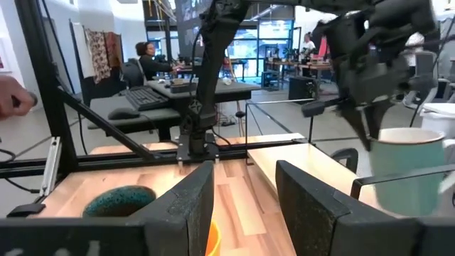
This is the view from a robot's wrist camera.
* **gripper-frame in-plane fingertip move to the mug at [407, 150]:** 24.3 centimetres to the right, 8.3 centimetres down
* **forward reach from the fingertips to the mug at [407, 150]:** 19.3 centimetres
